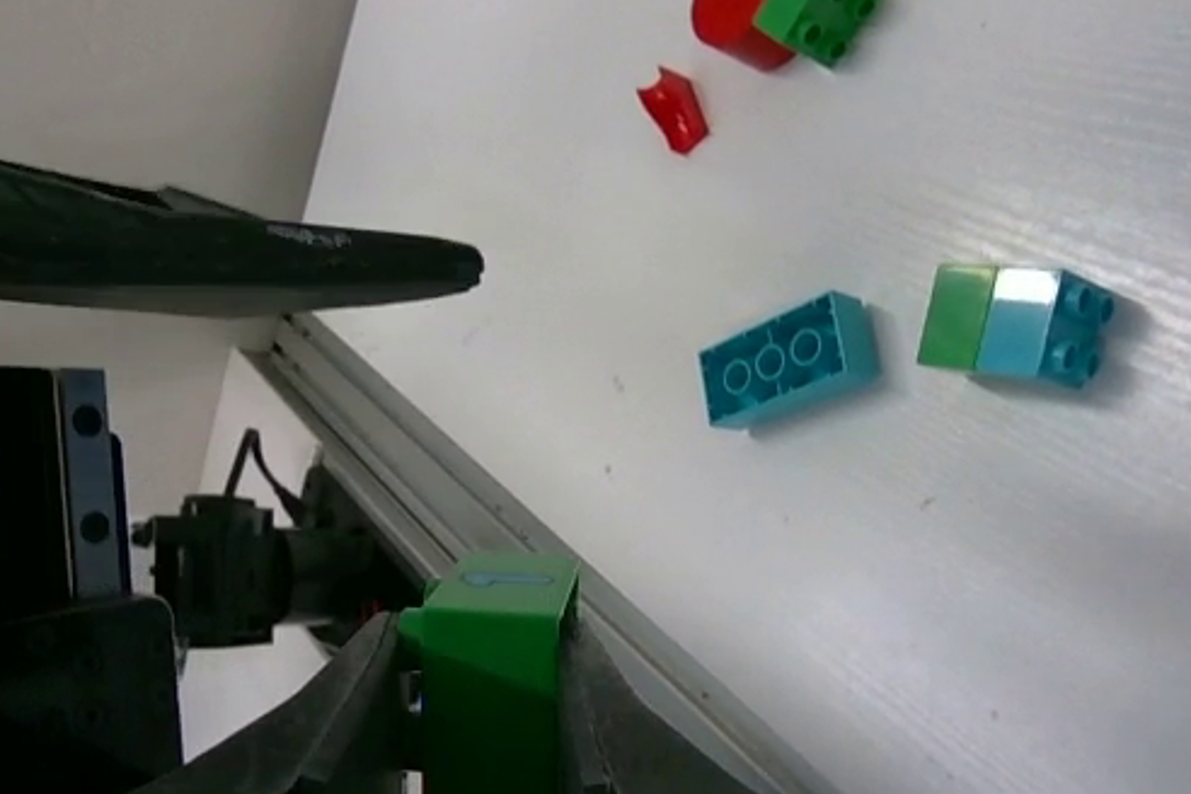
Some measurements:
<question>Pushing the green brick at (962,291) from its right side in the image, would it travel toward the edge or the middle of the photo?</question>
<answer>The middle.</answer>
<question>Would shoving the green brick at (962,291) leftward bring it closer to the middle of the picture?</question>
<answer>Yes.</answer>
